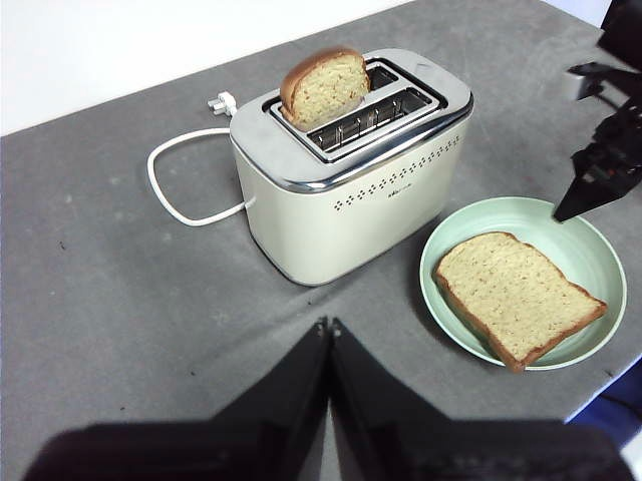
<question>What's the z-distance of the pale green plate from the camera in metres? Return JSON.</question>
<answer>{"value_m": 0.517}</answer>
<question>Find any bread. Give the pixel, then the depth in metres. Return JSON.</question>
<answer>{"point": [518, 295], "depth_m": 0.483}</answer>
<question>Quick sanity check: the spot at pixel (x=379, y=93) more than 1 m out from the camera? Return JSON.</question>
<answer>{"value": false}</answer>
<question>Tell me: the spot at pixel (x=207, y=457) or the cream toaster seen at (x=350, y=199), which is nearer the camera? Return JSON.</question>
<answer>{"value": "spot at pixel (x=207, y=457)"}</answer>
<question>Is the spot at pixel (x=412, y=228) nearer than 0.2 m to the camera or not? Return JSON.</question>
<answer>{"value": false}</answer>
